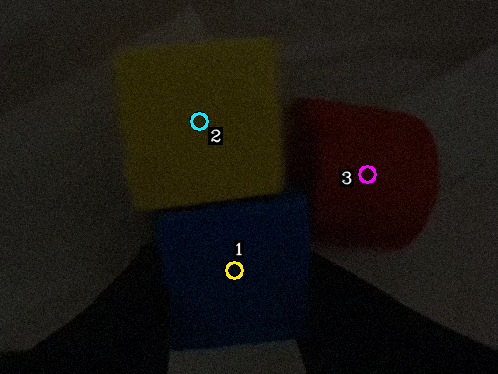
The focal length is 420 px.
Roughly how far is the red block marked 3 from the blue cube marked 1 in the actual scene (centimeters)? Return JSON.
{"estimate_cm": 3.5}
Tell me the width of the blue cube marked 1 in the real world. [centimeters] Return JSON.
{"estimate_cm": 2.9}
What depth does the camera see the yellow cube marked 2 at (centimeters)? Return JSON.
{"estimate_cm": 7.5}
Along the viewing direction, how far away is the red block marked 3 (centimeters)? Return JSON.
{"estimate_cm": 8.8}
